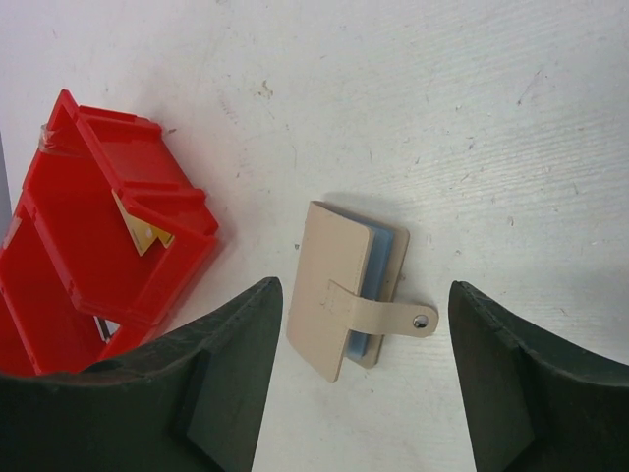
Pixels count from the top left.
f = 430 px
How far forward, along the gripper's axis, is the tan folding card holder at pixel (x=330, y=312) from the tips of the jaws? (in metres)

approximately 0.060 m

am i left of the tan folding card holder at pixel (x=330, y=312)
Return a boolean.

false

